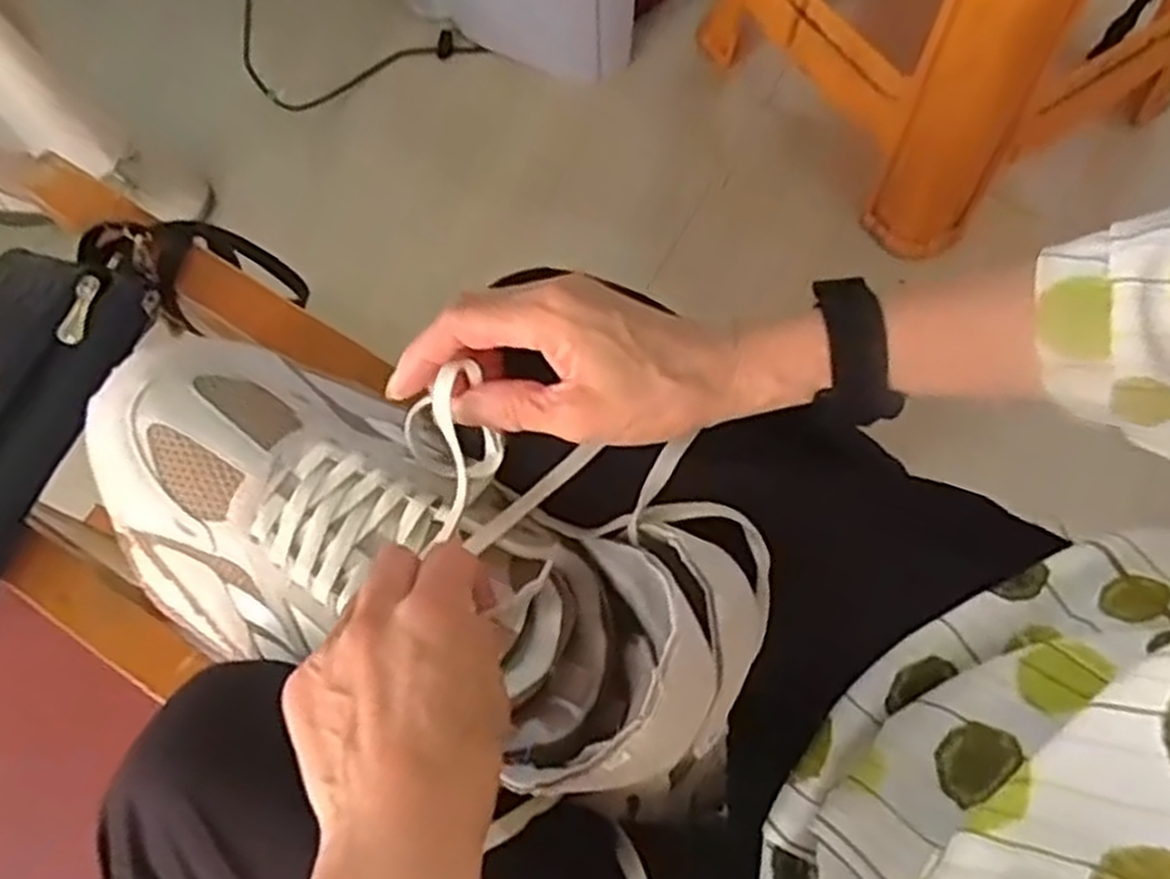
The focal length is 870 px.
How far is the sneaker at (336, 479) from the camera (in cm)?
37.7
